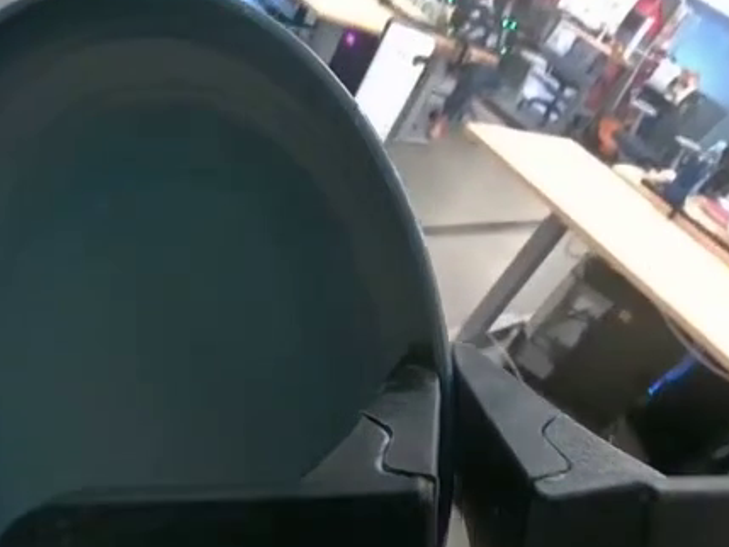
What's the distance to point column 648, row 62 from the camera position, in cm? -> Depth: 368.0 cm.
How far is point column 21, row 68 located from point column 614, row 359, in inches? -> Close to 84.5 in.
